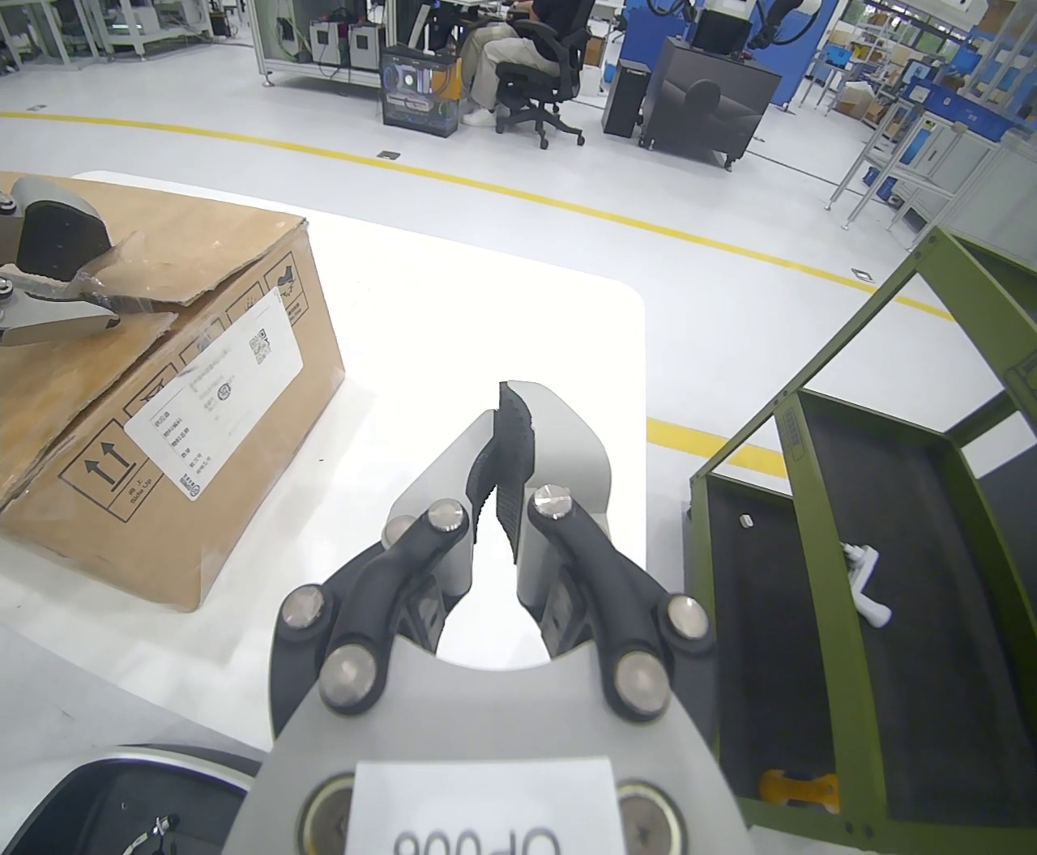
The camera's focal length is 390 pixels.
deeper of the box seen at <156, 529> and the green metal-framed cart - the green metal-framed cart
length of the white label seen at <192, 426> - 12.3 cm
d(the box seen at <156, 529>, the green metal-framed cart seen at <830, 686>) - 70.3 cm
